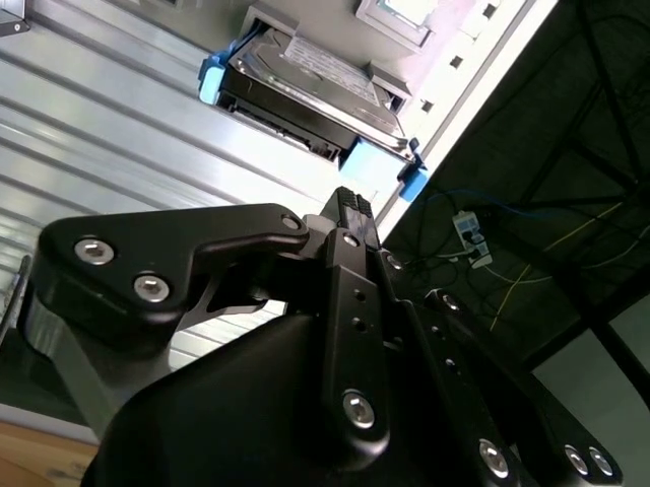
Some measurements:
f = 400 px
Compute the depth of the spot at pixel (630,207) in camera coordinates. Report lengths in cm.
roughly 131.5 centimetres
Compute the depth of the spot at pixel (624,345) in camera coordinates. Report lengths in cm.
roughly 106.2 centimetres
Compute the depth of the spot at pixel (518,25) in camera coordinates. Report lengths in cm.
roughly 30.2 centimetres
